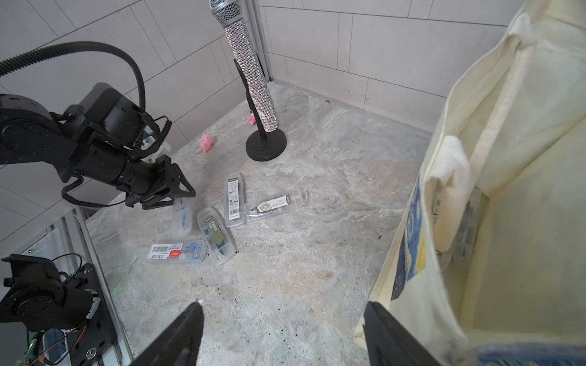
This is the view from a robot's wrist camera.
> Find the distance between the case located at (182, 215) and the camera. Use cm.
50 centimetres or so.
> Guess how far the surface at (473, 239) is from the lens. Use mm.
That's 314 millimetres.
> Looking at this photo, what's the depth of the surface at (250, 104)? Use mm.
The camera is 470 millimetres from the surface at (250, 104).
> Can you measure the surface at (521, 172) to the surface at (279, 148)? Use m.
The distance is about 0.45 metres.
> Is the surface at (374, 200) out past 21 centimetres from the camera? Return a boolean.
True
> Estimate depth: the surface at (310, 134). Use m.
Roughly 0.58 metres.
